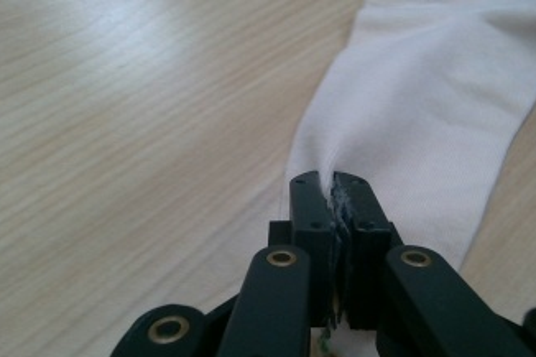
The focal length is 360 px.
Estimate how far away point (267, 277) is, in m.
0.07
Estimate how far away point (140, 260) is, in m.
0.11
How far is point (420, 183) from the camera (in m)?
0.11
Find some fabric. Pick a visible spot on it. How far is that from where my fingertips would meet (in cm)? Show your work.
Where the fingertips would meet: at (321, 221), depth ≈ 11.4 cm
Fabric: at (443, 69), depth ≈ 13.3 cm
Ahead = object depth − fingertip depth = 13.3 − 11.4 = 1.9 cm
Right of the fingertips ≈ 4.7 cm
Down from the fingertips ≈ -5.5 cm
Distance = √(ahead² + right² + down²) = √(1.9² + 4.7² + (-5.5)²) = 7.5 cm
